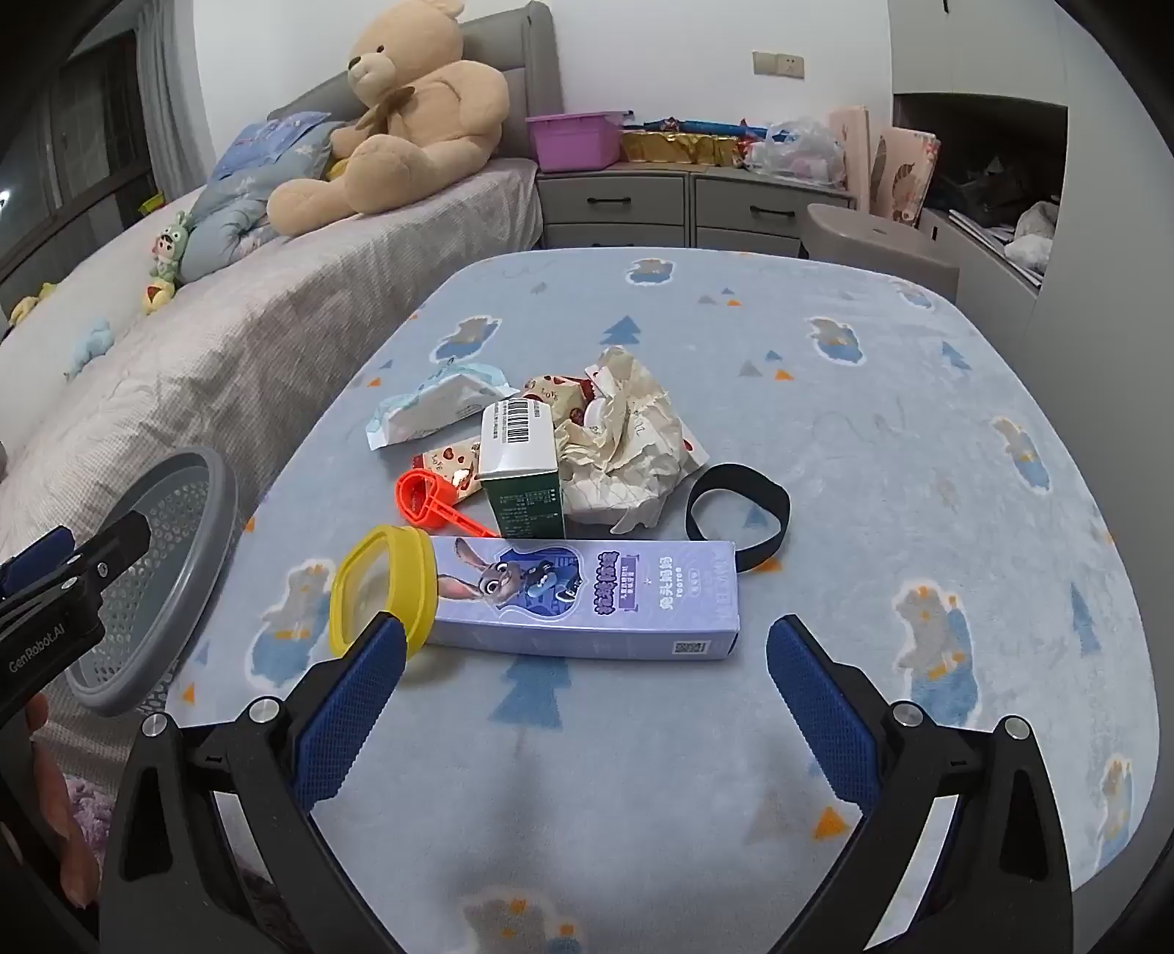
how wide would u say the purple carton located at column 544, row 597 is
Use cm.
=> About 5cm.
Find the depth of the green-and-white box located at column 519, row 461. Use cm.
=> I'd say 17cm.
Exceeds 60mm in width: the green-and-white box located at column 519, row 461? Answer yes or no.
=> no
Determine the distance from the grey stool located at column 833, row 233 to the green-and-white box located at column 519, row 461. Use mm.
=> 702mm
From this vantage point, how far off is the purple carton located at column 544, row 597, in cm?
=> I'd say 18cm.
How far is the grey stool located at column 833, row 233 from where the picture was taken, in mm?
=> Roughly 558mm.
